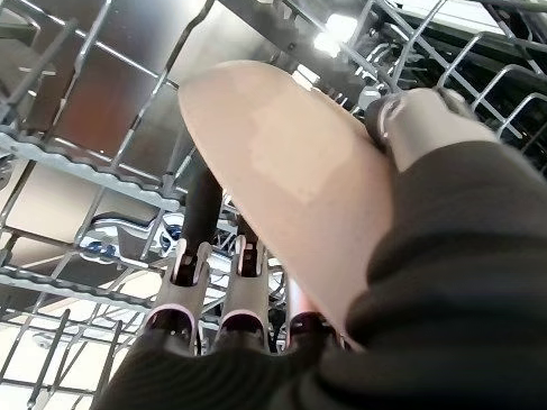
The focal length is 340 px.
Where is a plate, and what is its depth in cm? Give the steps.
Pixel: (282, 165)
Endpoints: (246, 220), (365, 129)
Span in the image = √((365 - 246)² + (220 - 129)²) = 150 px
Physical span ≈ 4.0 cm
Depth = focal length · physical span / span in the image = 340 · 4.0 / 150 = 9.1 cm
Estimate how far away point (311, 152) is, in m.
0.09
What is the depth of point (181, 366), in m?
0.07
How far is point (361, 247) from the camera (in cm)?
7.0
